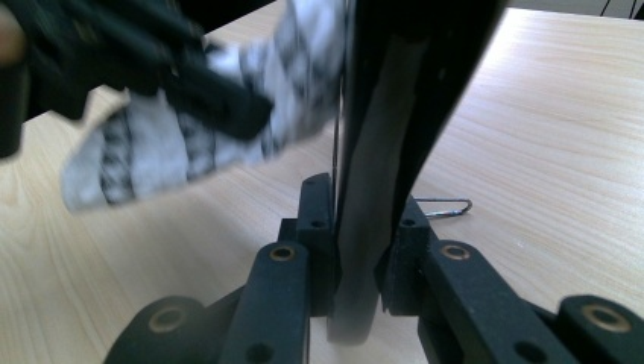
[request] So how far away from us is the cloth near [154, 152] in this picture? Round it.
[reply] approx. 14 centimetres
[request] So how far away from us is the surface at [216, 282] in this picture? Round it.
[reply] approx. 20 centimetres
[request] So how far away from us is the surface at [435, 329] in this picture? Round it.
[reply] approx. 7 centimetres
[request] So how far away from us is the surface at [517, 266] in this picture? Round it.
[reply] approx. 18 centimetres
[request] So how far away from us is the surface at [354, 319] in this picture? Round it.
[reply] approx. 9 centimetres
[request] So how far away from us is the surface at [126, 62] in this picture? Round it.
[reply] approx. 12 centimetres
